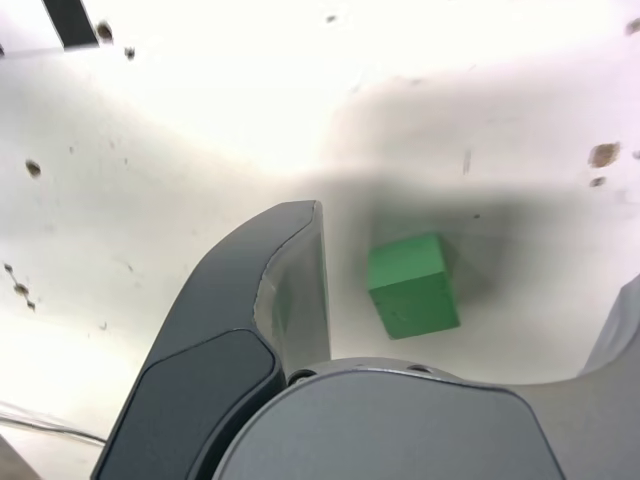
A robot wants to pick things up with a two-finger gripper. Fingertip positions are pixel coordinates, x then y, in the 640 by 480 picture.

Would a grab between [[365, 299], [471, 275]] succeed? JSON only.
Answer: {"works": true}

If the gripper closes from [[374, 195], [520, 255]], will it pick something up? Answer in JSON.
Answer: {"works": false, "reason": "slips"}

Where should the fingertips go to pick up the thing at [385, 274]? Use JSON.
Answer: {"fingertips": [[361, 288], [467, 265]]}

